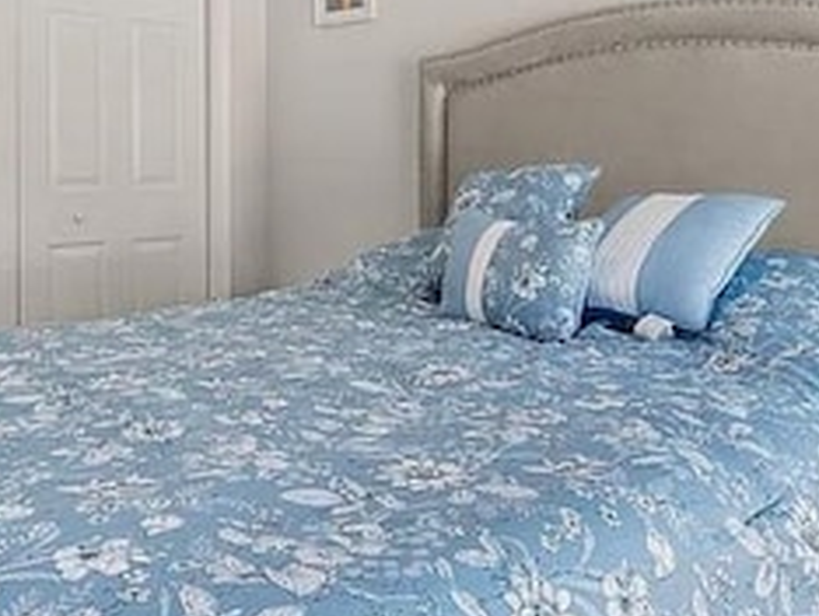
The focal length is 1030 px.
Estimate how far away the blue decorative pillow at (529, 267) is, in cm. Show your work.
Edge pixels: (440, 275), (590, 275)
True size ≈ 31.6 cm
Size in pixels = 590 − 440 = 150 px
Depth = focal length × true size / size in pixels = 1030 × 31.6 / 150 = 217.0 cm
